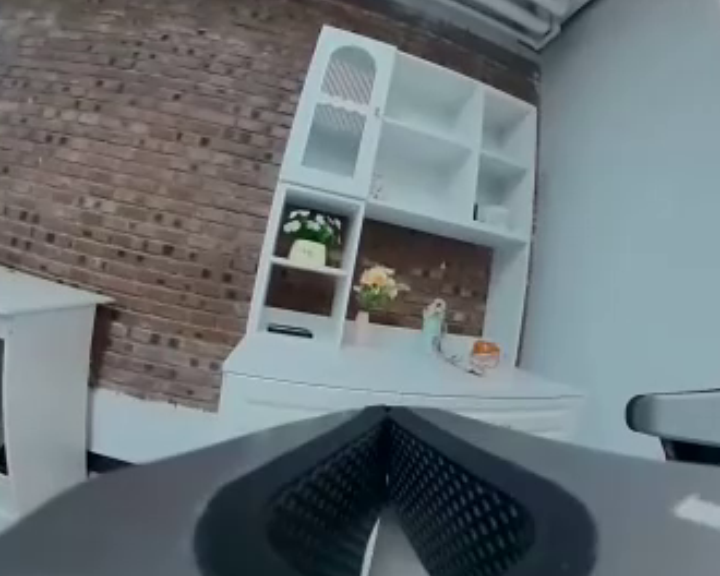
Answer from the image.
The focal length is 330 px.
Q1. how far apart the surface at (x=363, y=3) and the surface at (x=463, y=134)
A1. It's about 0.990 m.

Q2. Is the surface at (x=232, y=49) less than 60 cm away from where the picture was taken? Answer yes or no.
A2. No

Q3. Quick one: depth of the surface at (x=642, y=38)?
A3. The surface at (x=642, y=38) sits about 0.958 m away.

